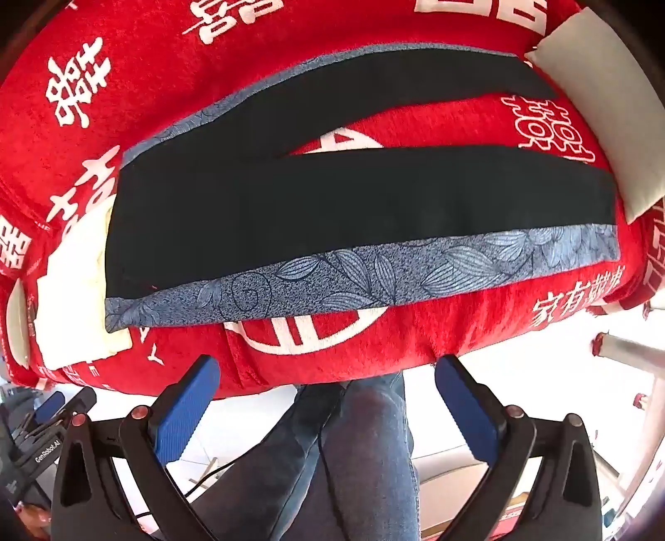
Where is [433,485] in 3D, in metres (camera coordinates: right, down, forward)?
(0.433, 0.821, 0.732)

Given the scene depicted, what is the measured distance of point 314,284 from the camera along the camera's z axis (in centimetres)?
26.0

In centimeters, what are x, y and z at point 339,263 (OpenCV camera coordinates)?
(1.3, -1.9, 25.3)

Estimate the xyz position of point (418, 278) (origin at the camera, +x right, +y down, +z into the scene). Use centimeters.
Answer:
(8.9, -0.4, 23.9)

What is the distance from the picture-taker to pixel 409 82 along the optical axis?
0.255m

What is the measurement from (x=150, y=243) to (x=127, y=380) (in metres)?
0.291

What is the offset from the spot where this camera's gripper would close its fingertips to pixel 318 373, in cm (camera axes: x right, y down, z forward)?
(-1.2, 7.9, 18.4)

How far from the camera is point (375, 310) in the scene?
262mm

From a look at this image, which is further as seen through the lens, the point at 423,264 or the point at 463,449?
the point at 463,449

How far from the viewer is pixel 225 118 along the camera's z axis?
1.079ft

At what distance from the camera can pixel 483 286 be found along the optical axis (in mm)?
227

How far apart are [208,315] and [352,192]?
21.7 cm

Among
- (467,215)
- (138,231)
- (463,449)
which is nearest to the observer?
(467,215)

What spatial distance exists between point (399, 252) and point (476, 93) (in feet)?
0.908

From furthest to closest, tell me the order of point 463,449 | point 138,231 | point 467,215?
point 463,449
point 138,231
point 467,215

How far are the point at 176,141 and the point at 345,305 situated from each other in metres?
0.394

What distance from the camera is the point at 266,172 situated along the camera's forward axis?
0.895 feet

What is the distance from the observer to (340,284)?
0.834 ft

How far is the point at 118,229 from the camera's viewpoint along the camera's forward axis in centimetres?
30.9

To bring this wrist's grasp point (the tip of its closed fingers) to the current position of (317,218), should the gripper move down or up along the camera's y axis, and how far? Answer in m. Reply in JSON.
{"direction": "up", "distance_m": 0.102}

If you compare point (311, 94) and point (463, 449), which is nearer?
point (311, 94)

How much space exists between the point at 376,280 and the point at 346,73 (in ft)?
0.994

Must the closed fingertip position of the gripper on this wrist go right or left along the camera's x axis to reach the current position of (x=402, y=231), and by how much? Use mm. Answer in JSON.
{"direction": "right", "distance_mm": 72}

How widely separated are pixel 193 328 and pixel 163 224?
0.492 feet

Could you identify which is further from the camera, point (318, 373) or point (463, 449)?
point (463, 449)

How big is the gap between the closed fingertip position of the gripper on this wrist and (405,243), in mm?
153

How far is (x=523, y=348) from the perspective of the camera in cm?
68.9
